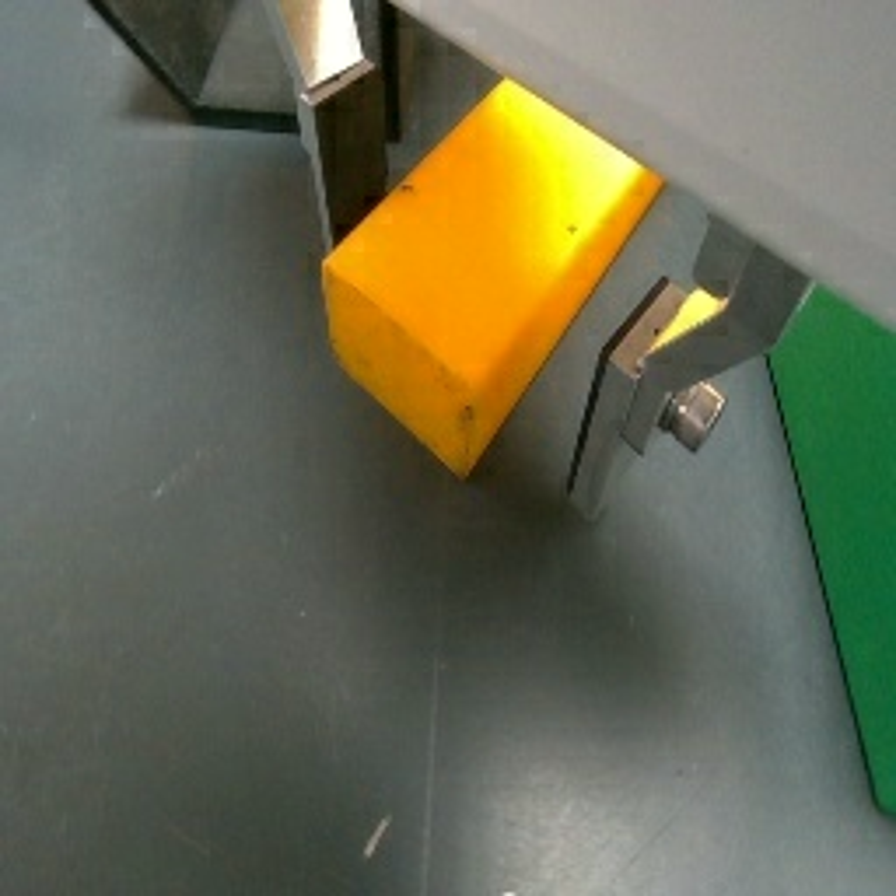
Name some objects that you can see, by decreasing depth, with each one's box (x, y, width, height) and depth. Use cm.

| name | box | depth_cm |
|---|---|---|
| green board | [770, 290, 126, 522] | 14.3 |
| yellow block | [322, 80, 340, 396] | 13.4 |

